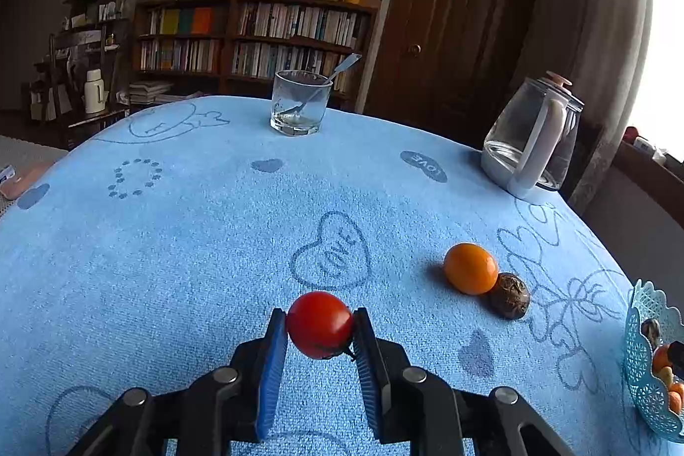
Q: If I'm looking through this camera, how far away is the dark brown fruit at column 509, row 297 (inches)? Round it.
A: Approx. 8 inches.
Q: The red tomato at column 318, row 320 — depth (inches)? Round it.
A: Approx. 4 inches.
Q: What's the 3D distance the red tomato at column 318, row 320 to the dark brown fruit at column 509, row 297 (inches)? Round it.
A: Approx. 6 inches.
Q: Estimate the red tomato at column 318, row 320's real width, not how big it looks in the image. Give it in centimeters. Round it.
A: Approx. 3 centimeters.
